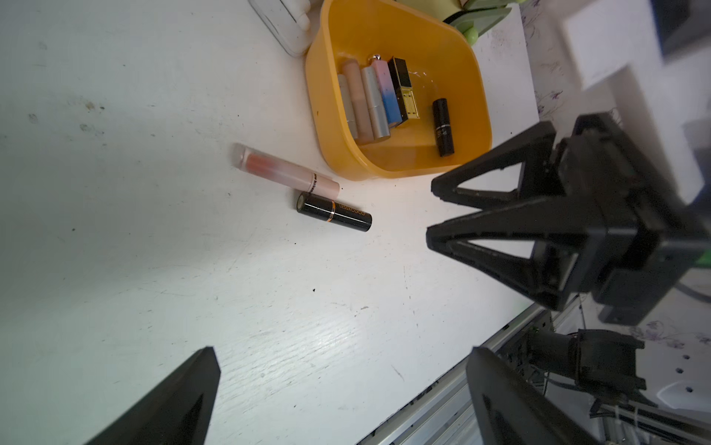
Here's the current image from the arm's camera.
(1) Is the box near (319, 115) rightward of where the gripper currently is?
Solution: Nope.
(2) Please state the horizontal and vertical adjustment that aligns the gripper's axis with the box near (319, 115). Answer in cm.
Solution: 2.9 centimetres left; 6.4 centimetres up.
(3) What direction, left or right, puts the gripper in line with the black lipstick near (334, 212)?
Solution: Left.
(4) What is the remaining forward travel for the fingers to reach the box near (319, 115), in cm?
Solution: 18.8 centimetres.
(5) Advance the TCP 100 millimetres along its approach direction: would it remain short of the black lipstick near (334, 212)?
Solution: Yep.
